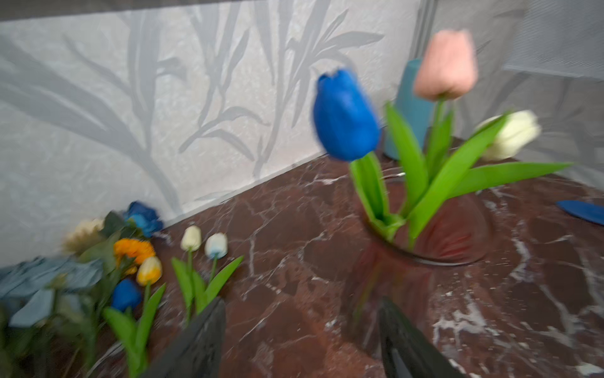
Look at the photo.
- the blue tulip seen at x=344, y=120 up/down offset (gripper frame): Up: 7 cm.
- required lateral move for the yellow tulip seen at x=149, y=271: Left.
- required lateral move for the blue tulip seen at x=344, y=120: Right.
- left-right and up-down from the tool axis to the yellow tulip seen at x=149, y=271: Left: 25 cm; down: 19 cm.
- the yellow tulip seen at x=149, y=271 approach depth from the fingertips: 20 cm.
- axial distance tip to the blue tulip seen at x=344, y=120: 4 cm.
